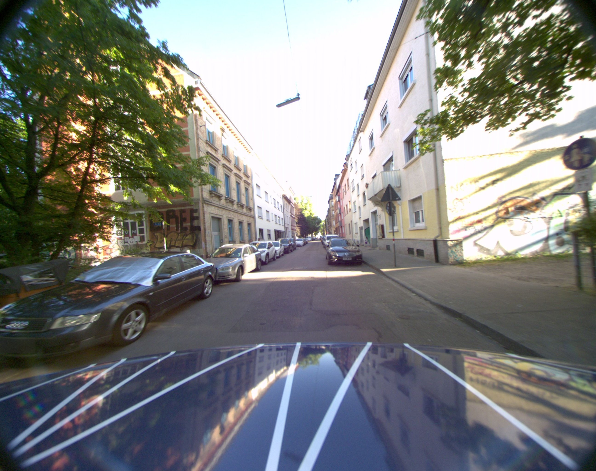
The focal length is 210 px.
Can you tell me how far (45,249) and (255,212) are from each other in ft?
55.1

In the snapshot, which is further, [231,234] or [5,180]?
[231,234]

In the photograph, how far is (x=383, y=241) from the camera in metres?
15.5

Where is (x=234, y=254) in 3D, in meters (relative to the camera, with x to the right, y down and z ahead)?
(-3.37, 0.85, 10.93)

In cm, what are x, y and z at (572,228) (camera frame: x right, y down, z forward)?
(501, -17, 383)

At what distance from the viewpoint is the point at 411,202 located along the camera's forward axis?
11.0m

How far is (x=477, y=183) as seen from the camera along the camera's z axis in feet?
25.0

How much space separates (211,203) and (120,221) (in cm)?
490

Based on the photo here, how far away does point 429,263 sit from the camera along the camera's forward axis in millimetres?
8918

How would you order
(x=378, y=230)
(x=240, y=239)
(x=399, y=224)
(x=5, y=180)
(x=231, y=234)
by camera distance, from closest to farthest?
(x=5, y=180), (x=399, y=224), (x=378, y=230), (x=231, y=234), (x=240, y=239)

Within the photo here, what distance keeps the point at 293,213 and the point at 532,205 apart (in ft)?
170

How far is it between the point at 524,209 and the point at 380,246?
30.3 ft

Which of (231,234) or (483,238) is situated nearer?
(483,238)

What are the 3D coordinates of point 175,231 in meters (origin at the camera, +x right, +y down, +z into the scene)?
(-7.70, -0.37, 13.05)

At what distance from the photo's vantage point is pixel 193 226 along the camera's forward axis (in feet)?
42.3

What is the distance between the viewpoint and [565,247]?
13.5 feet

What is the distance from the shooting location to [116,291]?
3.84m

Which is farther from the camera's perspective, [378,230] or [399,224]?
[378,230]

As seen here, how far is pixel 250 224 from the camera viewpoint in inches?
878

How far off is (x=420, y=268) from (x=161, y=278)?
864 centimetres

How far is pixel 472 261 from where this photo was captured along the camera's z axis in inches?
302

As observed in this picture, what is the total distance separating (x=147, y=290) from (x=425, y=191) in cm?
1042

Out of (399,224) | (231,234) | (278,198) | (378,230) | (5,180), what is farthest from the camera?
(278,198)
